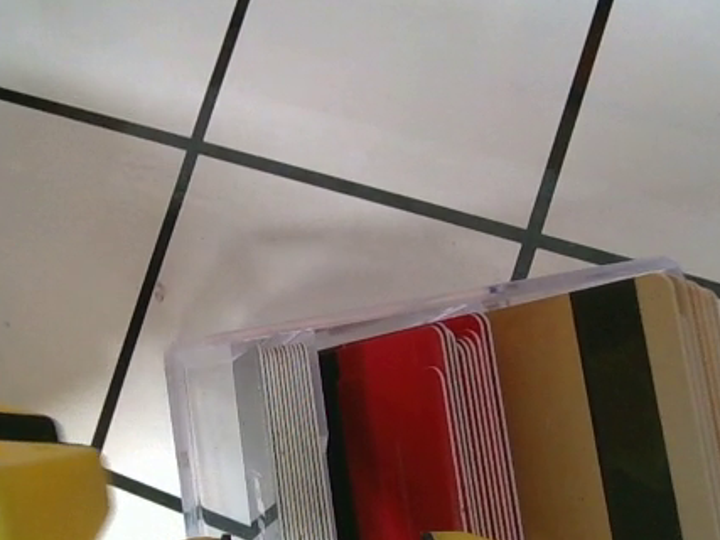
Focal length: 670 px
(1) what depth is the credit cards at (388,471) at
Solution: 12 cm
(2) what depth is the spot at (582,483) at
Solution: 11 cm
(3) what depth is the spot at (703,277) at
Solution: 18 cm
